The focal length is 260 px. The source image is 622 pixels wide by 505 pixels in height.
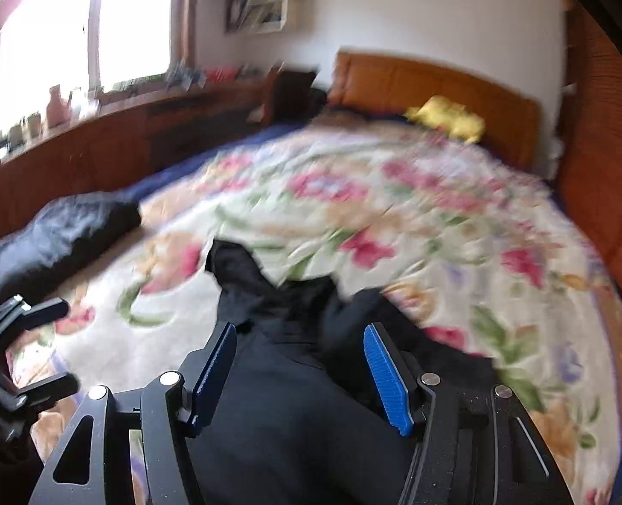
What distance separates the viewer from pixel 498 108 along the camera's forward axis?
1.13 meters

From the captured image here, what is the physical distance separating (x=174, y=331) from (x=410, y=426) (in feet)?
1.01

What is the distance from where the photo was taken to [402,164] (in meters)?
0.89

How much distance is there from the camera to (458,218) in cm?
58.4

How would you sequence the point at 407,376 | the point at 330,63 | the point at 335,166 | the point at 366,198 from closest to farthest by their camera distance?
the point at 407,376 < the point at 366,198 < the point at 335,166 < the point at 330,63

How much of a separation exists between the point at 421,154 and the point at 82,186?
1430mm

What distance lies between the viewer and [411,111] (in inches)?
49.71

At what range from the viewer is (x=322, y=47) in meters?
1.47

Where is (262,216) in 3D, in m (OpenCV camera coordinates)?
(-0.095, -0.070, 0.520)

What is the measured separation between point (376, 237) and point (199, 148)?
1255 millimetres

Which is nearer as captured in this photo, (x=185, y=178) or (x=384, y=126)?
(x=185, y=178)

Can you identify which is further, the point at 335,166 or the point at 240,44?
the point at 240,44

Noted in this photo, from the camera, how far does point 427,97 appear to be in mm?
1314

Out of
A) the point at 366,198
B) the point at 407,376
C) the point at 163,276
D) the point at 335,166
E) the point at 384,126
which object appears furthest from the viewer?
the point at 384,126

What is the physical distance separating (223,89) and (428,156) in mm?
1191

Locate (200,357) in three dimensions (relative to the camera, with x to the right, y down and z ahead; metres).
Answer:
(-0.038, 0.036, 0.083)

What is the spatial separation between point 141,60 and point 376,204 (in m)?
1.67

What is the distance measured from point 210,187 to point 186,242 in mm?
242

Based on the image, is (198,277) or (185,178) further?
(185,178)

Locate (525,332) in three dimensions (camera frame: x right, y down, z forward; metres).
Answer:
(0.336, 0.121, 0.301)

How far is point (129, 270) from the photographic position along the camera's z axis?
0.37m

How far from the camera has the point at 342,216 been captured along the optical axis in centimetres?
54.4

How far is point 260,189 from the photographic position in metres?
0.62
